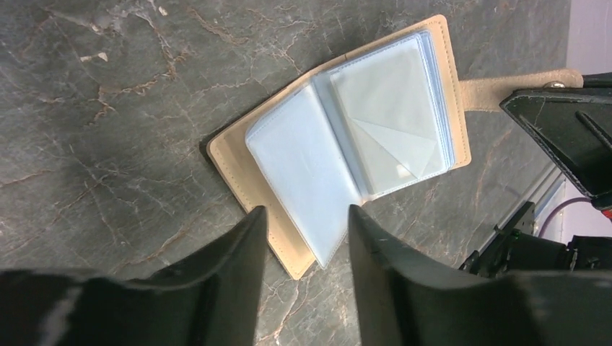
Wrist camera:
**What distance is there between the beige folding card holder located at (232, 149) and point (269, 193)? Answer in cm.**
About 3.2 cm.

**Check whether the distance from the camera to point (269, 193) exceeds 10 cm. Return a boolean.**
true

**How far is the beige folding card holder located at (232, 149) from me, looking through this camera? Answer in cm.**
Close to 16.0 cm.

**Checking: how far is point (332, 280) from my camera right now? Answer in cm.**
22.6 cm from the camera.

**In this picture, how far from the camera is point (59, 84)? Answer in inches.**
Roughly 4.5 in.

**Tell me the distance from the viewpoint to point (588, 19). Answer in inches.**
It's roughly 19.5 in from the lens.

